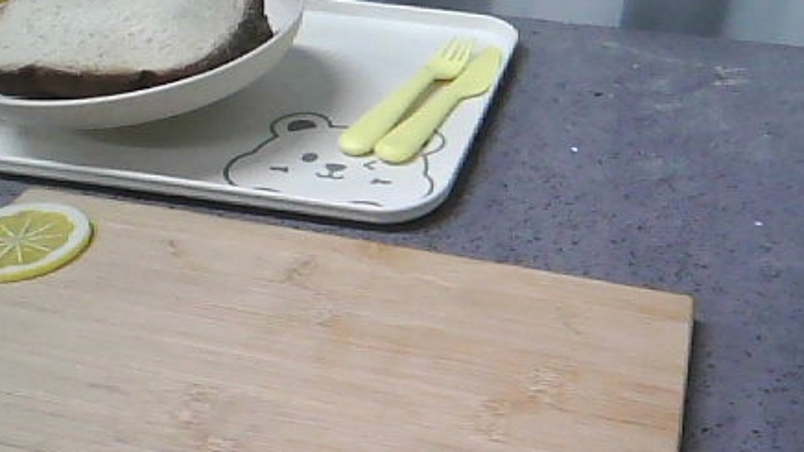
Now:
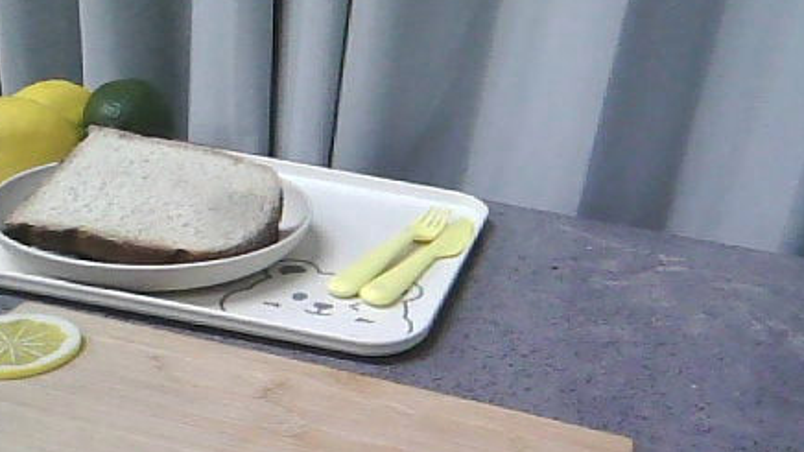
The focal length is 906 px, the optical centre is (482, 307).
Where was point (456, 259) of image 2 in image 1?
[482, 98]
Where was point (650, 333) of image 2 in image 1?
[707, 163]
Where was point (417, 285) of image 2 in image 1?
[439, 133]
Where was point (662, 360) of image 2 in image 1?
[722, 195]
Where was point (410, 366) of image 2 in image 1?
[445, 226]
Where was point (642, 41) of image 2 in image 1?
out of view
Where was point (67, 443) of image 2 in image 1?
[85, 350]
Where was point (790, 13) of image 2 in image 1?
out of view
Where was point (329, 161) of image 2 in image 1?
out of view
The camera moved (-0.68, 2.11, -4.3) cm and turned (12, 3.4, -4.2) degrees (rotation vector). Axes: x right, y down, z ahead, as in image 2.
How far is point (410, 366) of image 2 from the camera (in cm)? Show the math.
Match in image 1: (445, 226)
Lens distortion: small
Without the rotation = (445, 226) rotated by (-12, -3.4, 4.2) degrees = (390, 412)
Disparity in y = 412 - 366 = 46 px
Pixels from centre = 412 - 307 = 105 px
Depth = (focal length * move down - pixels from centre * move ahead) / disparity = (906 * 2.11 - 105 * (-4.3)) / 46 = (1911.66 - (-451.5)) / 46 = 2363.16 / 46 = 51.4 cm
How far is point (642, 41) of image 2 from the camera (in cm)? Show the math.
Match in image 1: out of view, so can't triangulate
Depth by eye: about 71.7 cm
